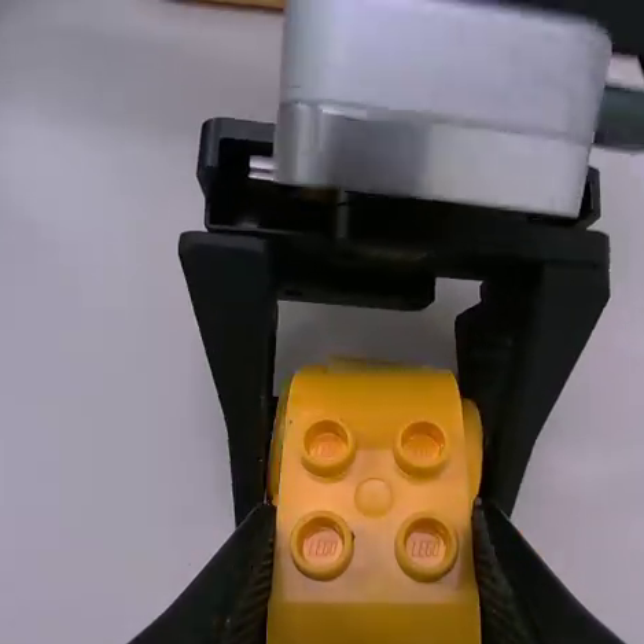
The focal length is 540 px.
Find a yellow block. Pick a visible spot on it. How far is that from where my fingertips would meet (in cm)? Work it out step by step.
Where the fingertips would meet: pixel (372, 533), depth ≈ 9.5 cm
Yellow block: pixel (376, 446), depth ≈ 9.3 cm
Ahead = object depth - fingertip depth = 9.3 - 9.5 = -0.2 cm
Right of the fingertips ≈ 0.1 cm
Down from the fingertips ≈ -1.6 cm
Total distance = √(ahead² + right² + down²) = √((-0.2)² + 0.1² + (-1.6)²) = 1.6 cm
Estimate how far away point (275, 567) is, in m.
0.083
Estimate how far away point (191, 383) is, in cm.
18.3
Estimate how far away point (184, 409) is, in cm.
17.7
